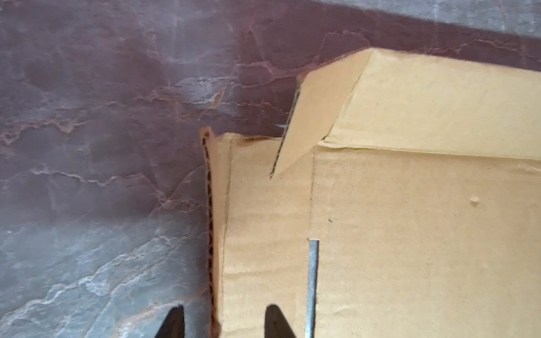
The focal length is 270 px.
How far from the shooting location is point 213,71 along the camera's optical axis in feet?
0.434

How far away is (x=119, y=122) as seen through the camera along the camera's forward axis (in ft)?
0.387

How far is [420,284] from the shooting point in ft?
0.593

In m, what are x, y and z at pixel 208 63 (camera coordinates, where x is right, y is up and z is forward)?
(-0.031, 0.048, 0.131)

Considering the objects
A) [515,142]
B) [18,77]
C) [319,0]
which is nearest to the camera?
[18,77]

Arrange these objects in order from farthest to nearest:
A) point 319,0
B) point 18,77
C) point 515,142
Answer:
point 515,142 → point 319,0 → point 18,77

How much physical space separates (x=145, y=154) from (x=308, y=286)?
0.350ft

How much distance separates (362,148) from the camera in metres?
0.161

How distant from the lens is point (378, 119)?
0.145m

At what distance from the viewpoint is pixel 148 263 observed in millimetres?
126

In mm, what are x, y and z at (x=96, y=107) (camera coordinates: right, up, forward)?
(-79, 26, 114)

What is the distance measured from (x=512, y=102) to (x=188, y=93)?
15.5 centimetres

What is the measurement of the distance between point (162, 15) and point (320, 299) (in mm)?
158

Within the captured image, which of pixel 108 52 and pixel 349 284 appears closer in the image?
pixel 108 52

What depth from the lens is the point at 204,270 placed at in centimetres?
13.6

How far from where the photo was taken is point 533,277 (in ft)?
0.697

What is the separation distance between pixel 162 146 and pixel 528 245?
0.778ft

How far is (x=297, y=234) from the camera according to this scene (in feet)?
0.493

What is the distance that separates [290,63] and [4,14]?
0.131 meters

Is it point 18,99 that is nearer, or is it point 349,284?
point 18,99

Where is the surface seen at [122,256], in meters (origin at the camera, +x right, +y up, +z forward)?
(-0.070, -0.039, 0.122)

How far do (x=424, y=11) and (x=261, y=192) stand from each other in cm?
13.5
